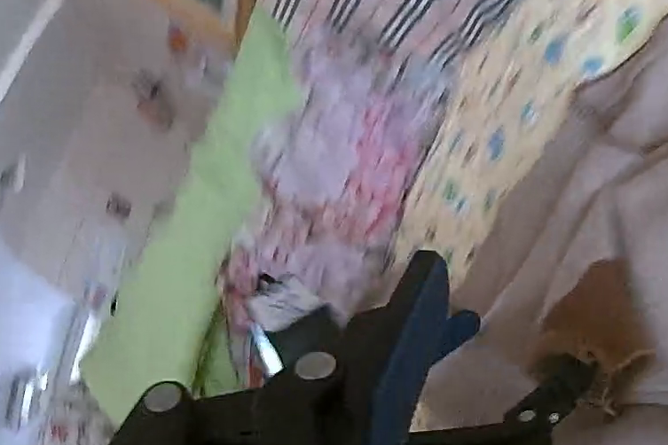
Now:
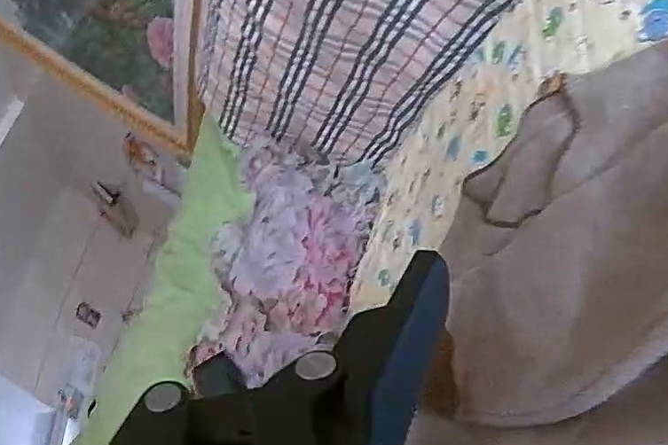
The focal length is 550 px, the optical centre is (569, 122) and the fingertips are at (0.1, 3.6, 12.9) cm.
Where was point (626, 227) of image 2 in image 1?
out of view
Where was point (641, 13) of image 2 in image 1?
out of view
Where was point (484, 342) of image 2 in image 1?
[597, 291]
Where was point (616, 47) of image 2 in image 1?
out of view
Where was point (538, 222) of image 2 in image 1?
out of view
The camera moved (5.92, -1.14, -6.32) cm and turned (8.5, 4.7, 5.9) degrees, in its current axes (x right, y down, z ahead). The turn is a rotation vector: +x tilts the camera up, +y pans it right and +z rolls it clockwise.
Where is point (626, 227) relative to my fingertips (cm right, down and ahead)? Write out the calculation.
Match in image 1: out of view, so can't triangulate
Depth ~ 26.9 cm
Right of the camera = (x - centre x) * depth / focal length = (626 - 569) * 26.9 / 550 = 2.8 cm
Down from the camera = (y - centre y) * depth / focal length = (227 - 122) * 26.9 / 550 = 5.1 cm
Offset = (right, down, depth) - fingertips = (2.8, 5.1, 26.9) - (0.1, 3.6, 12.9) = (2.7, 1.5, 14.0) cm
Would closing now pinch that exact spot? no
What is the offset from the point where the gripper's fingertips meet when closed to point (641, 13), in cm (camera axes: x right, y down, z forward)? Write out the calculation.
Match in image 1: out of view, so can't triangulate
Depth ~ 35.5 cm
Right of the camera ~ 4.8 cm
Down from the camera ~ -7.2 cm
Offset = (right, down, depth) - fingertips = (4.8, -7.2, 35.5) - (0.1, 3.6, 12.9) = (4.7, -10.8, 22.6) cm
Would closing now pinch that exact spot? no
